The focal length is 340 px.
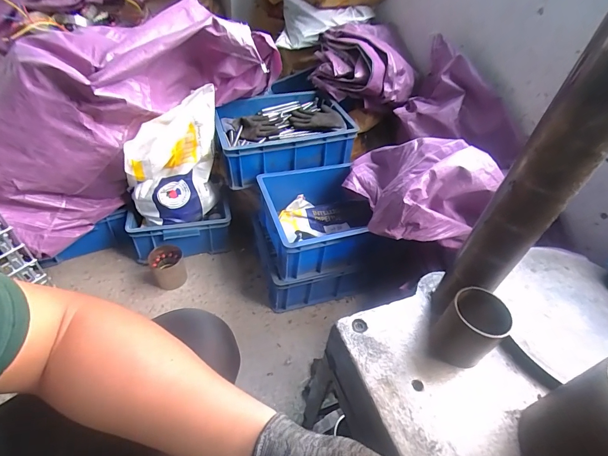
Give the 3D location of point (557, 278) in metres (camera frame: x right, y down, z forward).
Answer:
(0.407, 0.081, 0.546)

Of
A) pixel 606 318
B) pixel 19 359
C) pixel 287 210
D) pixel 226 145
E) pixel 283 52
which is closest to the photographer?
pixel 19 359

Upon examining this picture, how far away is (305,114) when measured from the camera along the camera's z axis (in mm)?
1063

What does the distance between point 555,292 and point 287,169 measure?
2.266ft

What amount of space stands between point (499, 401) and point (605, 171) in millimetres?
661

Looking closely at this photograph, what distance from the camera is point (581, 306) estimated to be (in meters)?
0.515

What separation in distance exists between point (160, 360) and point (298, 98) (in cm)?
100.8

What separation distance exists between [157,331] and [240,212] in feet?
2.465

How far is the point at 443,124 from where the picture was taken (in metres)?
1.018

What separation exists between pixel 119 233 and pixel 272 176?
490mm

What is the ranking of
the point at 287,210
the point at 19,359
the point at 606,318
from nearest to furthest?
the point at 19,359 → the point at 606,318 → the point at 287,210

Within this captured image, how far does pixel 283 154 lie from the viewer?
955 millimetres

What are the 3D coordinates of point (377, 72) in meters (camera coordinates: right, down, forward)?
(0.222, -0.468, 1.022)

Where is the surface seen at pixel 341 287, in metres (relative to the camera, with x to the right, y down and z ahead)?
(0.107, 0.173, 0.982)

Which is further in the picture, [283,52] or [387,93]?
[283,52]

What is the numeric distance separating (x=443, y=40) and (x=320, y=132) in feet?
1.505

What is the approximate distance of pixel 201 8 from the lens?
0.868 meters

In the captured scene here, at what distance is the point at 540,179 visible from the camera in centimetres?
33.7

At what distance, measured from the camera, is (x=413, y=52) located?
4.165ft

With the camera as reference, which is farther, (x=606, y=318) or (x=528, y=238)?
(x=606, y=318)

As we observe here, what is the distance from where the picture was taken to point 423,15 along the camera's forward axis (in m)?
1.167

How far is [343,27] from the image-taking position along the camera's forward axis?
3.969 feet

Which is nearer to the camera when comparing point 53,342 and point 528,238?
point 53,342
